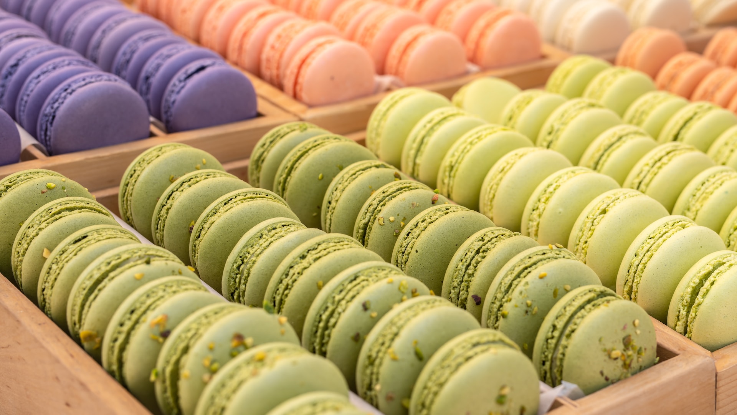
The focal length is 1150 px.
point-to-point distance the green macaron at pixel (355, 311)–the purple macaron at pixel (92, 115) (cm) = 19.8
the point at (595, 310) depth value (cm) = 38.2
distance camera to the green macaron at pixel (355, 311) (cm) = 37.7
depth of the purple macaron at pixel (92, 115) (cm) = 51.6
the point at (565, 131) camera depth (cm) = 52.9
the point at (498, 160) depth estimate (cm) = 50.2
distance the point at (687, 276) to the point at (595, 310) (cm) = 5.4
